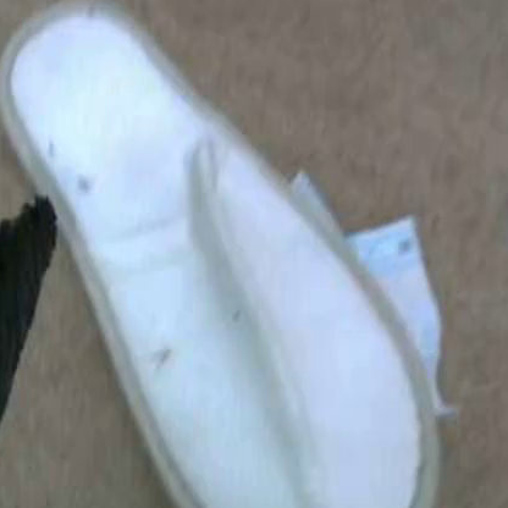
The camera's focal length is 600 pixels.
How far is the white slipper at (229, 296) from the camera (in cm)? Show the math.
Physical span ≈ 11.6 cm
Edges: (110, 349), (345, 246)
Span in the image = √((345 - 110)² + (349 - 246)²) = 257 px
Depth = focal length × physical span / span in the image = 600 × 11.6 / 257 = 27.1 cm
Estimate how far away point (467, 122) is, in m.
0.354
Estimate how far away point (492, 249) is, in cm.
32.5
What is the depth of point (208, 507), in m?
0.242
